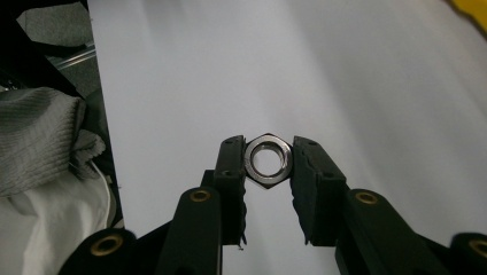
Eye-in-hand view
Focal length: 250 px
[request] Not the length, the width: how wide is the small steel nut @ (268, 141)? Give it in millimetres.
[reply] 21 millimetres.
